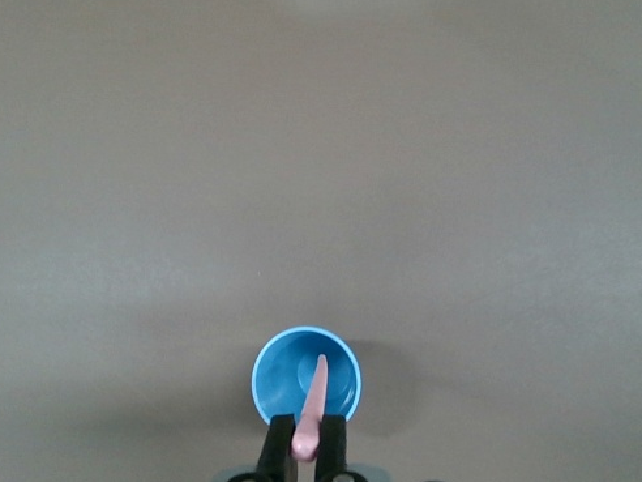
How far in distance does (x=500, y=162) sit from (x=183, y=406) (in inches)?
14.63

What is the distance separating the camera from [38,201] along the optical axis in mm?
521

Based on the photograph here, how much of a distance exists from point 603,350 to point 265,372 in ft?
0.963

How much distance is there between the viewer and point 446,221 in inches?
18.38

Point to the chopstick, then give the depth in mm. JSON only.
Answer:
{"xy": [311, 401], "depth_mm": 180}

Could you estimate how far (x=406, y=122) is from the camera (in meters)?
0.489

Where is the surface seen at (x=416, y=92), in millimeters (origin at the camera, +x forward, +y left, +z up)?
(493, -94, 145)

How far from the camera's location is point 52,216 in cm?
51.5

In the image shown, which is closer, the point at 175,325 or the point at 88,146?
the point at 175,325

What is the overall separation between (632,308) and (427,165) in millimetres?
223

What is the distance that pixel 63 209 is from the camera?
0.515 m

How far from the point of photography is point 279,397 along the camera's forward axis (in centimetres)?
37.2

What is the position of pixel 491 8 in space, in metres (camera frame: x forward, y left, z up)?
(0.499, -0.169, 0.230)

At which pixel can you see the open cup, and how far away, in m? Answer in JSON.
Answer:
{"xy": [274, 372], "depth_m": 0.375}

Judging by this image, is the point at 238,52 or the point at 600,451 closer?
the point at 600,451

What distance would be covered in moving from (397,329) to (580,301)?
6.46 inches

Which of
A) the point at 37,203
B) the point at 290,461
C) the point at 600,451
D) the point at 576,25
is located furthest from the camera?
the point at 37,203

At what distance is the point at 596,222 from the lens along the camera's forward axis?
1.466ft

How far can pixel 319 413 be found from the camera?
16.8cm
